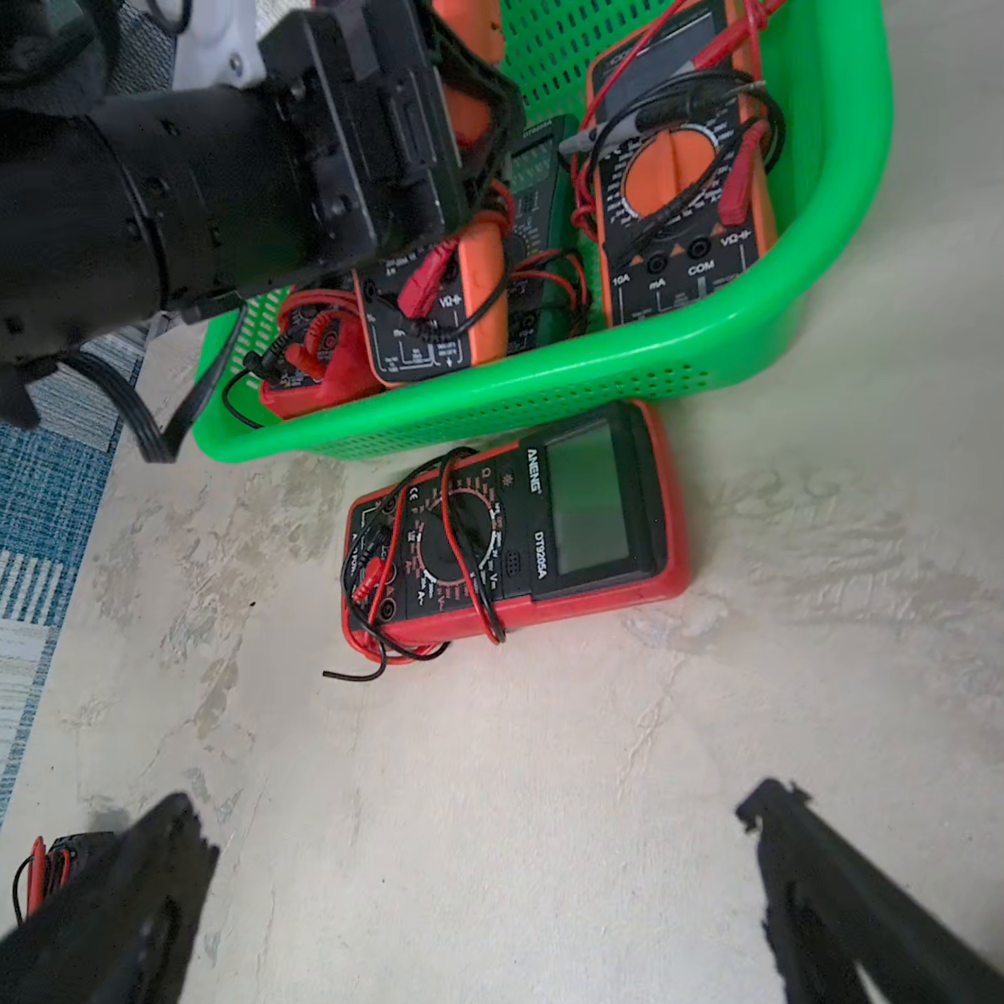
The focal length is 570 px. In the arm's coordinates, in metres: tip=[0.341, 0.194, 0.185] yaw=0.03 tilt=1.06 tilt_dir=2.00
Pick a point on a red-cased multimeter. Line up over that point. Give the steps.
Red-cased multimeter: at (510, 537)
Where the gripper would land: (729, 825)
Error right in the picture ≈ -0.071 m
Error up in the picture ≈ 0.114 m
Picture right, in the arm's axes = (cos(yaw), sin(yaw)) = (cos(0.03), sin(0.03)) = (1.000, 0.030)
Picture up, in the arm's axes = (-sin(yaw), cos(yaw)) = (-0.030, 1.000)
Move = error right × picture right + error up × picture up = -0.071 × (1.000, 0.030) + 0.114 × (-0.030, 1.000) = (-0.074, 0.112) m
Goal = tip + move = (0.341, 0.194) + (-0.074, 0.112) = (0.267, 0.306) m
Distance to move = √((-0.074)² + 0.112²) = 0.134 m
Already lined up (within 0.02 m)? 0.134 ≥ 0.02, so no
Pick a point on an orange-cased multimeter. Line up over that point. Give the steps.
Orange-cased multimeter: at (444, 313)
Where the gripper would land: (729, 825)
Error right in the picture ≈ -0.060 m
Error up in the picture ≈ 0.186 m
Picture right, in the arm's axes = (cos(yaw), sin(yaw)) = (cos(0.03), sin(0.03)) = (1.000, 0.030)
Picture up, in the arm's axes = (-sin(yaw), cos(yaw)) = (-0.030, 1.000)
Move = error right × picture right + error up × picture up = -0.060 × (1.000, 0.030) + 0.186 × (-0.030, 1.000) = (-0.066, 0.184) m
Goal = tip + move = (0.341, 0.194) + (-0.066, 0.184) = (0.275, 0.378) m
Distance to move = √((-0.066)² + 0.184²) = 0.195 m
Already lined up (within 0.02 m)? 0.195 ≥ 0.02, so no
